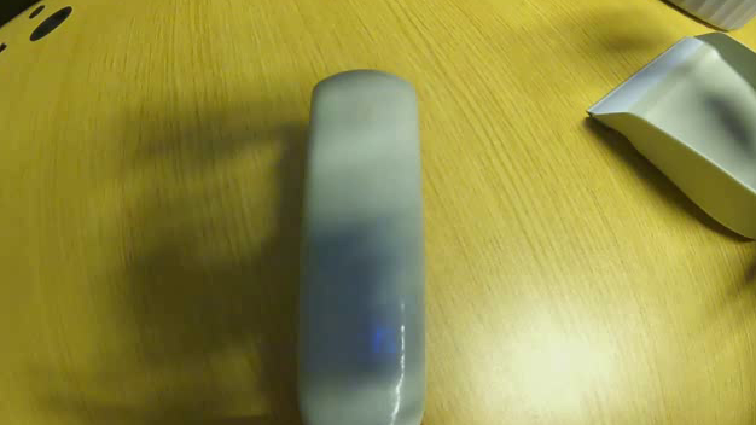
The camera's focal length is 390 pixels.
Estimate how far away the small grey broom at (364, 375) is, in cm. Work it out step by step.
Physical span ≈ 3.3 cm
Edge pixels: (298, 374), (424, 376)
Span in the image = √((424 - 298)² + (376 - 374)²) = 126 px
Distance = focal length × physical span / span in the image = 390 × 3.3 / 126 = 10.2 cm
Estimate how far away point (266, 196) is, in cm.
16.1
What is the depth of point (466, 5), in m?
0.18
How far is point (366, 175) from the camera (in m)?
0.11
